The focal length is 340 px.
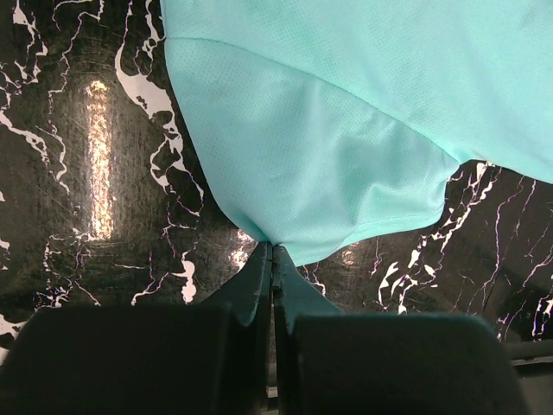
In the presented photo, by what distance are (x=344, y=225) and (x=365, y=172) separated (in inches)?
1.25

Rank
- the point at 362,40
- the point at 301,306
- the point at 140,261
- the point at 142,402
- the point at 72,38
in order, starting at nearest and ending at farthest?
the point at 142,402 < the point at 301,306 < the point at 72,38 < the point at 362,40 < the point at 140,261

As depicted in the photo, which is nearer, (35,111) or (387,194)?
(35,111)

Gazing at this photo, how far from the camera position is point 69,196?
0.169 m

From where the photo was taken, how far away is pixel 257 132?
0.163 meters

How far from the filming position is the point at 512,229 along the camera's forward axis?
0.846 ft

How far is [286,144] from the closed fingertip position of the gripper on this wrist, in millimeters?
55

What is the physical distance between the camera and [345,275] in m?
0.231

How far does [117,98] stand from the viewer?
15.9cm

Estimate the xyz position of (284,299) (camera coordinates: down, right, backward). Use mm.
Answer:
(23, 2, -85)

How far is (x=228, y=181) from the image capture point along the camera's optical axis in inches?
6.51

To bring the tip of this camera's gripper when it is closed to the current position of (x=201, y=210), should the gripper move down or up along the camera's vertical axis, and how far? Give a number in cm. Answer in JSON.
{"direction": "up", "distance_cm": 1.9}

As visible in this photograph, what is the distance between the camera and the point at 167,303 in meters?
0.204

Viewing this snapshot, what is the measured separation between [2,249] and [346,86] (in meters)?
0.196

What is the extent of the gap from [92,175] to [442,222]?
0.223 metres

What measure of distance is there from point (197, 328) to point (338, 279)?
0.207 meters

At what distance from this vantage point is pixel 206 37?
151 millimetres

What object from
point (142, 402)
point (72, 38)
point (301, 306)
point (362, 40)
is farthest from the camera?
point (362, 40)

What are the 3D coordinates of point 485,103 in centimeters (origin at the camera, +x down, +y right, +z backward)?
(-6.3, 12.2, -19.6)

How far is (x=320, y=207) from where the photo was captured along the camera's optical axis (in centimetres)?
17.4

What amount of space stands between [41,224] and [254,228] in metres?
0.109

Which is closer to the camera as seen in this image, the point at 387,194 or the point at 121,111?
the point at 121,111

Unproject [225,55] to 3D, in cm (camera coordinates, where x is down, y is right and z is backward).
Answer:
(-7.1, -2.4, -15.4)

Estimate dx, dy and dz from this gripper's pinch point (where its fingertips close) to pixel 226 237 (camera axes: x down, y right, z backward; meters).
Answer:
(-0.004, -0.028, -0.050)

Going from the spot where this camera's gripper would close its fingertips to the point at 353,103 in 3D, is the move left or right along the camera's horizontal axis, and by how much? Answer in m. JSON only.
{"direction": "right", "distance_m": 0.043}

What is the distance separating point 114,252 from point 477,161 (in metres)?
0.236

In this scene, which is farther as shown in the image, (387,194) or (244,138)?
(387,194)
